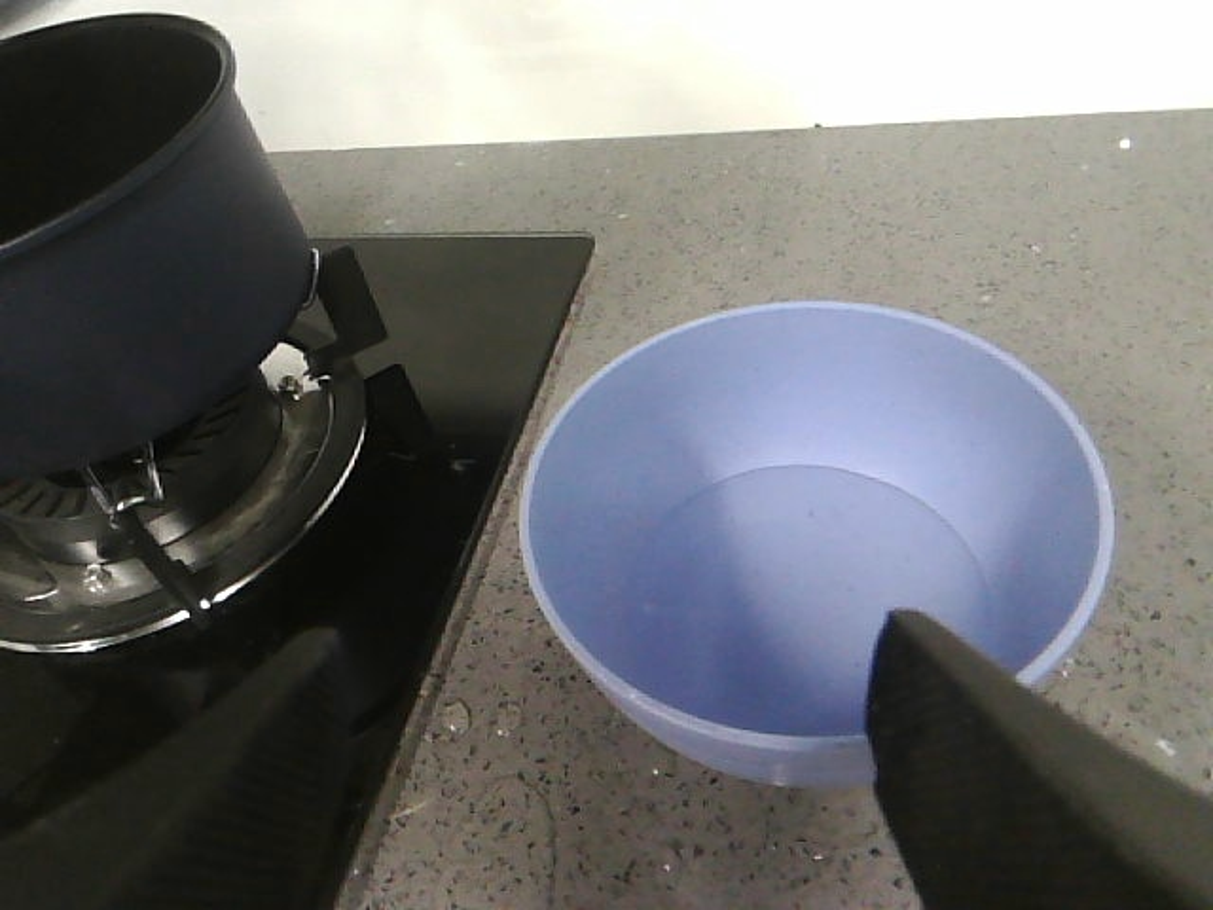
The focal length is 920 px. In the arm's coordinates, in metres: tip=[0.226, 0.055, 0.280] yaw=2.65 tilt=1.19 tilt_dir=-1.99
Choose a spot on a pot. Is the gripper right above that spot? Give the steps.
Pot: at (158, 270)
Where the gripper would land: below the image
Error right in the image ≈ -0.135 m
Error up in the image ≈ 0.170 m
Image right, in the arm's axes = (cos(yaw), sin(yaw)) = (cos(2.65), sin(2.65)) = (-0.882, 0.472)
Image up, in the arm's axes = (-sin(yaw), cos(yaw)) = (-0.472, -0.882)
Move = error right · image right + error up · image up = -0.135 · (-0.882, 0.472) + 0.170 · (-0.472, -0.882) = (0.039, -0.214) m
Goal = tip + move = (0.226, 0.055) + (0.039, -0.214) = (0.265, -0.159) m
Distance to move = √(0.039² + (-0.214)²) = 0.218 m
Lined up (within 0.02 m)? 0.218 ≥ 0.02, so no
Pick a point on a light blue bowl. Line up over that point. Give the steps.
Light blue bowl: at (778, 474)
Where the gripper would land: below the image
Error right in the image ≈ 0.035 m
Error up in the image ≈ 0.159 m
Image right, in the arm's axes = (cos(yaw), sin(yaw)) = (cos(2.65), sin(2.65)) = (-0.882, 0.472)
Image up, in the arm's axes = (-sin(yaw), cos(yaw)) = (-0.472, -0.882)
Move = error right · image right + error up · image up = 0.035 · (-0.882, 0.472) + 0.159 · (-0.472, -0.882) = (-0.106, -0.124) m
Goal = tip + move = (0.226, 0.055) + (-0.106, -0.124) = (0.120, -0.069) m
Distance to move = √((-0.106)² + (-0.124)²) = 0.163 m
Lined up to begin with (within 0.02 m)? 0.163 ≥ 0.02, so no
